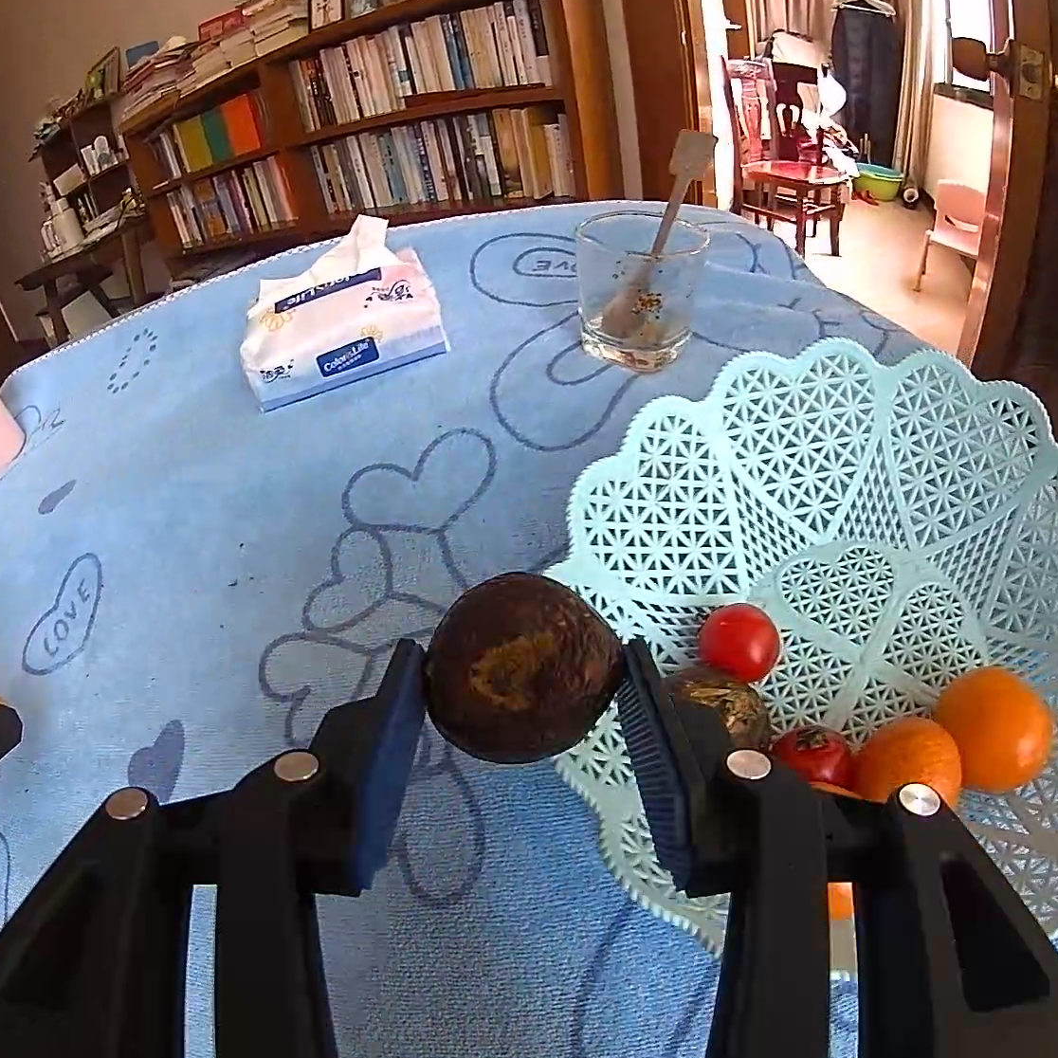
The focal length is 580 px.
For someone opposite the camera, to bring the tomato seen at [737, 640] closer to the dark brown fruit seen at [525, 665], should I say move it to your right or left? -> right
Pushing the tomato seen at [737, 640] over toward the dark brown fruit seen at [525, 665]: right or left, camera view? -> left
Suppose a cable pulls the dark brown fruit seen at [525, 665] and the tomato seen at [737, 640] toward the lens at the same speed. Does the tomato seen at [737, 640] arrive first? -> no
